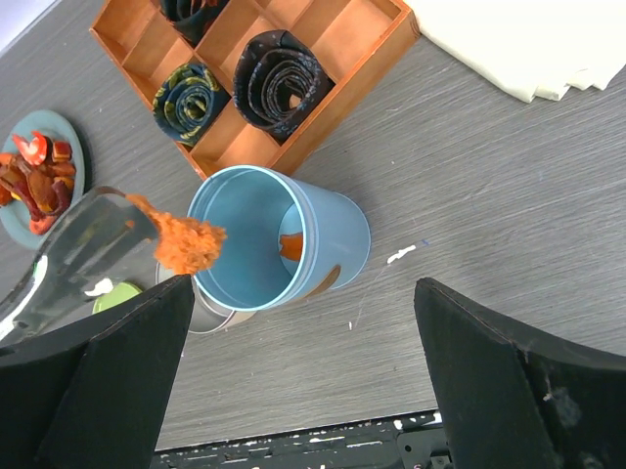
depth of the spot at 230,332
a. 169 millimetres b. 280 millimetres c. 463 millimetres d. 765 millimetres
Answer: c.
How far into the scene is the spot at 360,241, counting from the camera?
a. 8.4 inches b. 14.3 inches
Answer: b.
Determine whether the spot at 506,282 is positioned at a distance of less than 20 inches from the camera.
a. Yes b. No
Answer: a.
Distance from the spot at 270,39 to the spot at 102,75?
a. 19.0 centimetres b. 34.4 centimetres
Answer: b.
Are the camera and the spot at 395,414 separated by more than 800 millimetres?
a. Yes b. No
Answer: b.
